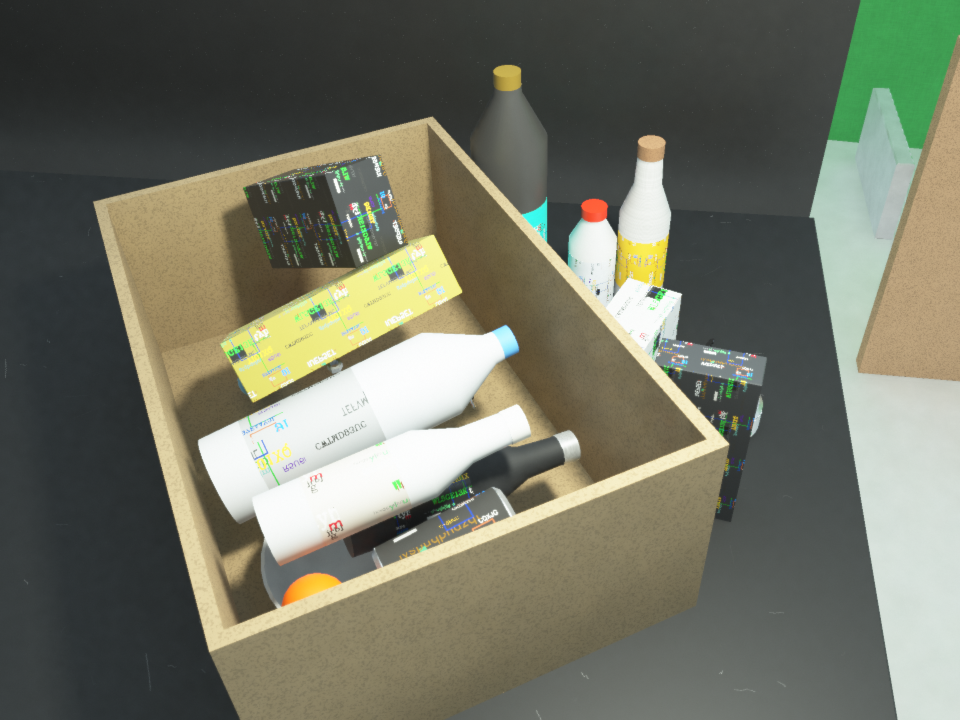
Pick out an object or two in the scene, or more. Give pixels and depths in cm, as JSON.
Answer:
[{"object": "box", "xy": [327, 215], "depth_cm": 88.8}]

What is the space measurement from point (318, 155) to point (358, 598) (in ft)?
1.99

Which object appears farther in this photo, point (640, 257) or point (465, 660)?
point (640, 257)

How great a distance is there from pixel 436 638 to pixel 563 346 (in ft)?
1.11

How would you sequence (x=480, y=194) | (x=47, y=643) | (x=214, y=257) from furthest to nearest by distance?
(x=214, y=257), (x=480, y=194), (x=47, y=643)

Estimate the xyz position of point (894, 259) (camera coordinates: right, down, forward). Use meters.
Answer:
(0.921, -0.223, 2.035)

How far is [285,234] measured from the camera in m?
0.96

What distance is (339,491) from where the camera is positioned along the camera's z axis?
72.6 centimetres

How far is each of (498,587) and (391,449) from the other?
0.14 meters

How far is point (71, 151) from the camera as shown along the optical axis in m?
1.55

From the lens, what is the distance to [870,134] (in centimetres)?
283.2

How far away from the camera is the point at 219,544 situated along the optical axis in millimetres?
918

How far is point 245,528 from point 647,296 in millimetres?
518

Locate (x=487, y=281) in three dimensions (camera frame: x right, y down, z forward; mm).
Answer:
(9, -92, 1075)

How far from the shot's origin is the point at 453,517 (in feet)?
2.52

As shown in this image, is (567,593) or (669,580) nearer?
(567,593)

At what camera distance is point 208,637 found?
595mm

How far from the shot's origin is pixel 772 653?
808 millimetres
